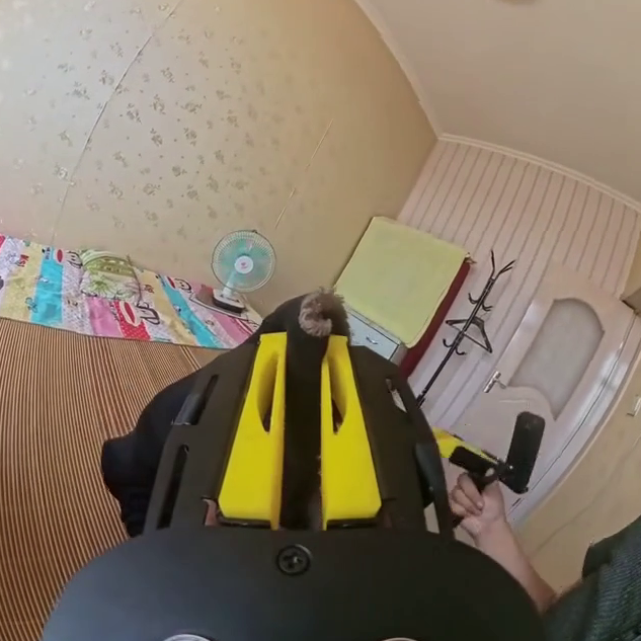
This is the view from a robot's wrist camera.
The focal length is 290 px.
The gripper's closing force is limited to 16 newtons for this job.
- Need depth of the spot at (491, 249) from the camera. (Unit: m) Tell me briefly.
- 2.38 m.
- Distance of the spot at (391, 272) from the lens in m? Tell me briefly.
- 2.60 m or so.
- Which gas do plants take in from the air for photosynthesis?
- Plants take in carbon dioxide for photosynthesis.
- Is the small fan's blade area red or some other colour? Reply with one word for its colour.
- Teal
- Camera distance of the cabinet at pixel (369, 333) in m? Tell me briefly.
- It's 2.44 m away.
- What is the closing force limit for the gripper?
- The gripper's closing force is limited to 16 newtons.
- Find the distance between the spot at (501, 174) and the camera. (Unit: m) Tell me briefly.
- It's roughly 2.35 m from the lens.
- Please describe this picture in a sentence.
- A black and yellow gripper holds something dark in a tilted view of a room with a striped bed cover, a colourful printed cloth, a wall and a door.
